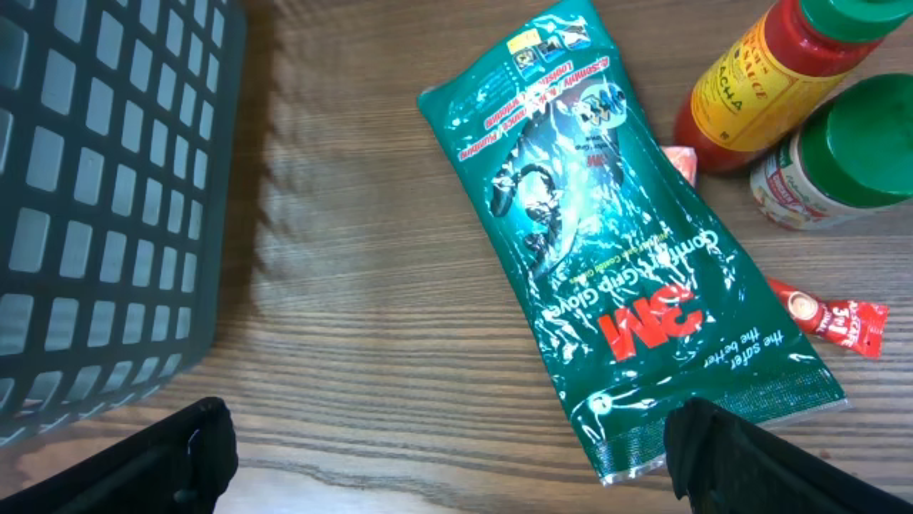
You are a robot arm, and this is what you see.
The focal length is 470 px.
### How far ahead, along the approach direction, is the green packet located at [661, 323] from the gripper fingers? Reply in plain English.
15.7 centimeters from the fingertips.

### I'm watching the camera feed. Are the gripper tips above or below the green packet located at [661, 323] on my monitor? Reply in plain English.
The gripper tips appear below the green packet located at [661, 323] in the picture.

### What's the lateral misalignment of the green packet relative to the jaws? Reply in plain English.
I'd say 12.0 centimeters to the right.

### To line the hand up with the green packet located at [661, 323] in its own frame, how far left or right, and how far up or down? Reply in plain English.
You'd move 12.0 centimeters to the right and 8.2 centimeters down.

